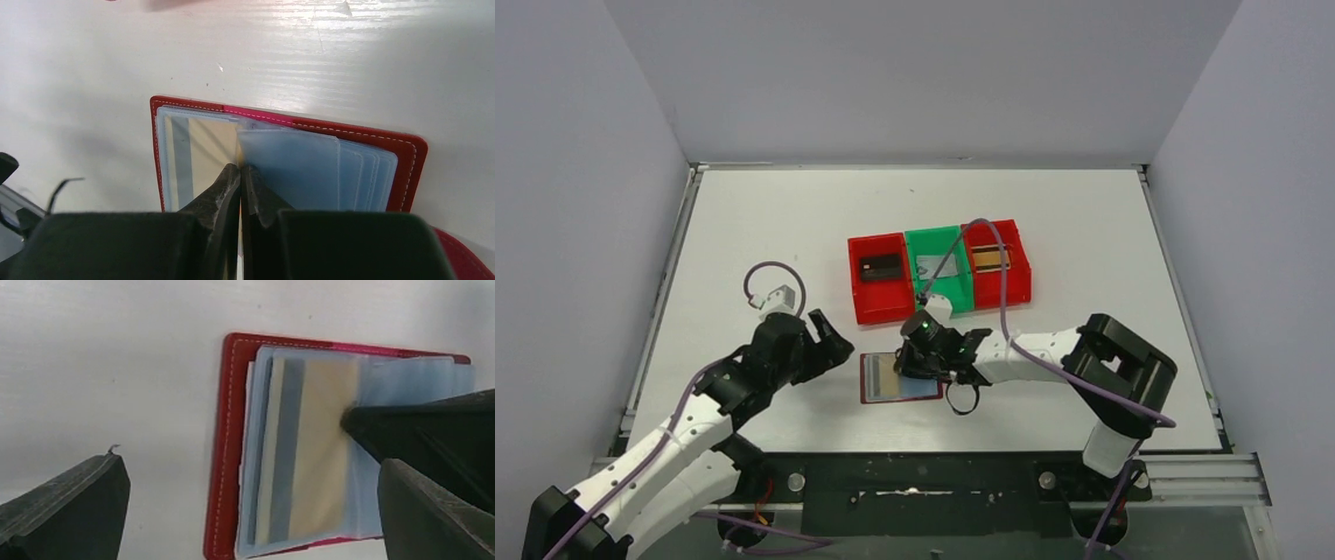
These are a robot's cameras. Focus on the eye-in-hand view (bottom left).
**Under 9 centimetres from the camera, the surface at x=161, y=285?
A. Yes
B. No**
B.

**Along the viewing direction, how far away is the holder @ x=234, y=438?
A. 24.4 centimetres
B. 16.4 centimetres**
A.

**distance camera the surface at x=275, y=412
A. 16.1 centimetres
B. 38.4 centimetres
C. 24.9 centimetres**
C.

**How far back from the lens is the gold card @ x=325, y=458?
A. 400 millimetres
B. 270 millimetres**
B.

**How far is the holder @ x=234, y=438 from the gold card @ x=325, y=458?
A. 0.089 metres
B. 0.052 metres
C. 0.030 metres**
B.

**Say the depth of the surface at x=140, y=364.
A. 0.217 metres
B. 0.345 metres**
A.

